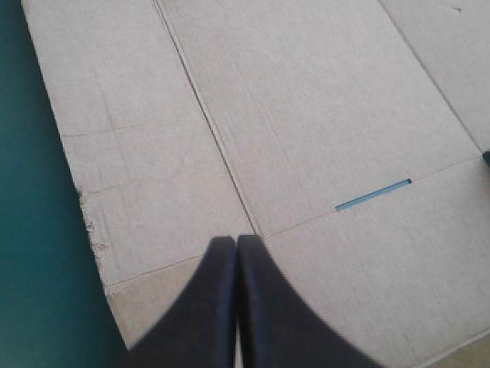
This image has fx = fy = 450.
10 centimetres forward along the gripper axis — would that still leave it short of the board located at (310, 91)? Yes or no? yes
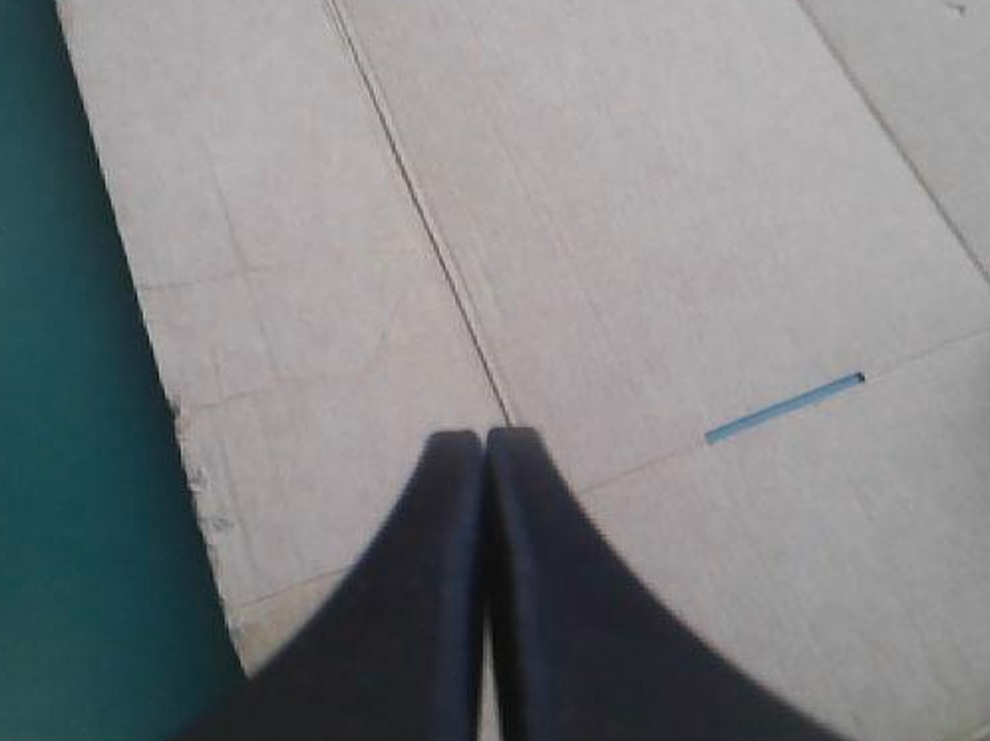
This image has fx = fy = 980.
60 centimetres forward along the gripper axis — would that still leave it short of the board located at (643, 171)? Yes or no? no
